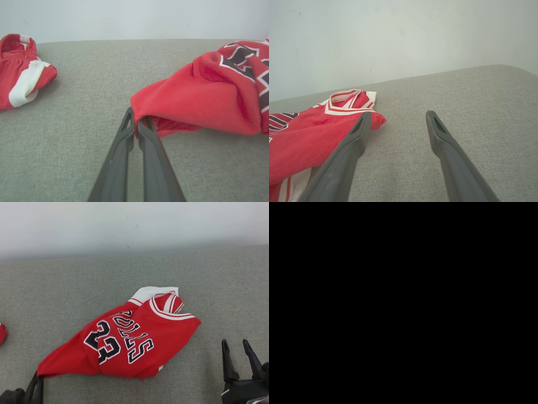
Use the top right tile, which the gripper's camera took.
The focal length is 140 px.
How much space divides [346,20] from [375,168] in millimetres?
524

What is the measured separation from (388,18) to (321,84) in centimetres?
39.6

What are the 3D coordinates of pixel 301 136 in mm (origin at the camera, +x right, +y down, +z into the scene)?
(-133, 46, 173)

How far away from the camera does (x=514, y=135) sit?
0.19 m

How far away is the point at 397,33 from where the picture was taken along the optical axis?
52.4cm

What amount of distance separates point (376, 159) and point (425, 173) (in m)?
0.07

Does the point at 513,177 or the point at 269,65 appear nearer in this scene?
the point at 513,177

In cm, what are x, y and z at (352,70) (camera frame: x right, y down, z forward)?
(-21.3, -12.9, 58.4)

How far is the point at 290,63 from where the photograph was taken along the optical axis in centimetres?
56.4

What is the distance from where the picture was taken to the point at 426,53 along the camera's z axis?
55.8 cm

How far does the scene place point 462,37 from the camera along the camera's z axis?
0.53m

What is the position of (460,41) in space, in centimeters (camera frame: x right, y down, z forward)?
(22.2, -23.1, 53.9)

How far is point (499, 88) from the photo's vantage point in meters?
0.29

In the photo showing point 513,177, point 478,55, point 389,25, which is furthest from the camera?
point 478,55

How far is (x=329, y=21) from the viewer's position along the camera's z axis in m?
0.50

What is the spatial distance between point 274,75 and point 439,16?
0.72 meters

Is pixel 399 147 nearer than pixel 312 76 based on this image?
Yes

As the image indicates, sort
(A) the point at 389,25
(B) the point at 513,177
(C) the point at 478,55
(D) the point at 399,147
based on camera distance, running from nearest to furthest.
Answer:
1. (B) the point at 513,177
2. (D) the point at 399,147
3. (A) the point at 389,25
4. (C) the point at 478,55

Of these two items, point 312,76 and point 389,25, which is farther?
point 312,76

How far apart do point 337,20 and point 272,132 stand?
0.44 meters

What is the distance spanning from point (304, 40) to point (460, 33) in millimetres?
591

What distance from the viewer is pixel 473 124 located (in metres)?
0.21

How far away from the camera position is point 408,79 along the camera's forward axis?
0.42m
